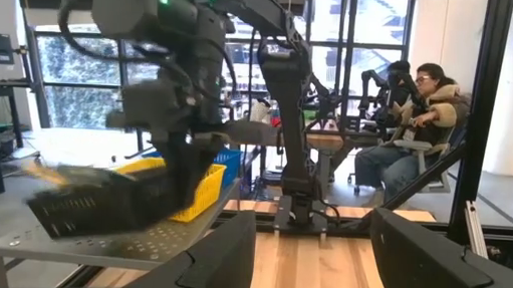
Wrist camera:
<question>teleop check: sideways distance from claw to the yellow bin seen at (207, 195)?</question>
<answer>13.3 centimeters left.</answer>
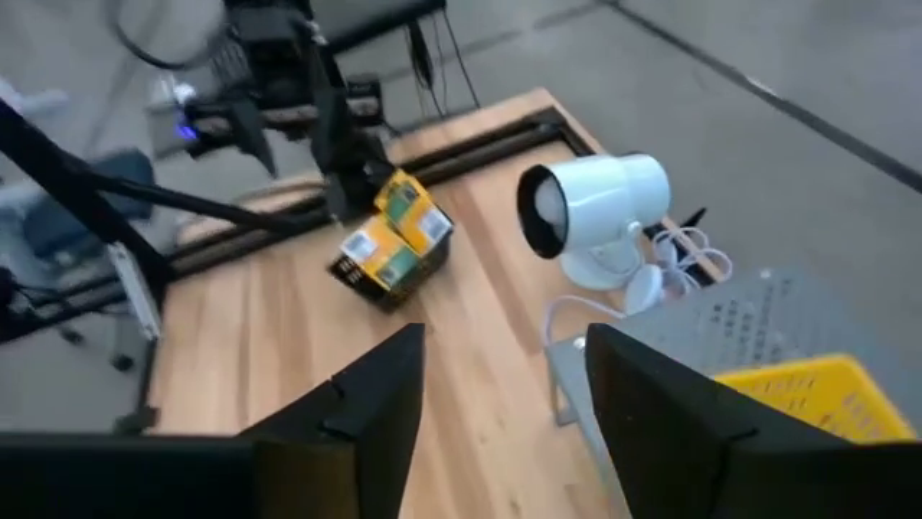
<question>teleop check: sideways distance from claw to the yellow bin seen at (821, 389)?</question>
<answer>21.2 centimeters right.</answer>
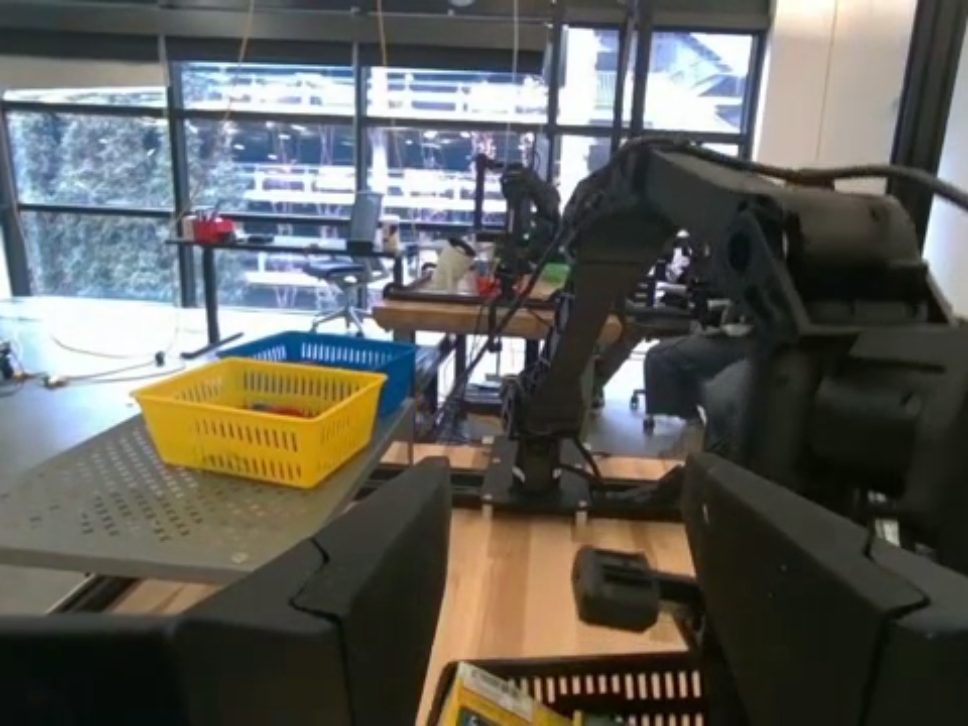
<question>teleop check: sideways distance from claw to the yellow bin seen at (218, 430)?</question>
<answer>21.9 centimeters left.</answer>
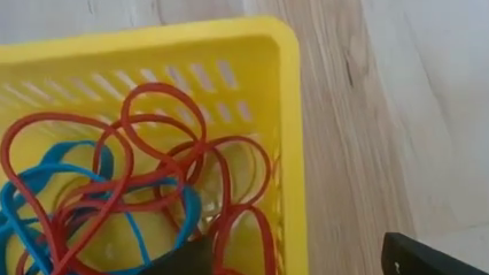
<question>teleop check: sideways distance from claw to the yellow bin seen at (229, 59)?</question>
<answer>2.0 centimeters left.</answer>
